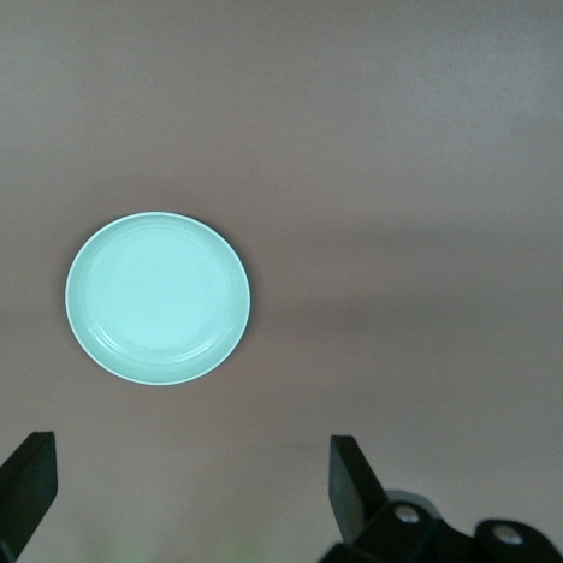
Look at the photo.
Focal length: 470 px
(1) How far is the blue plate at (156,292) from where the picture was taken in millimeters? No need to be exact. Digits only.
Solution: 521
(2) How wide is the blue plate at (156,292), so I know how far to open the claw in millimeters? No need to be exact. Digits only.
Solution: 197
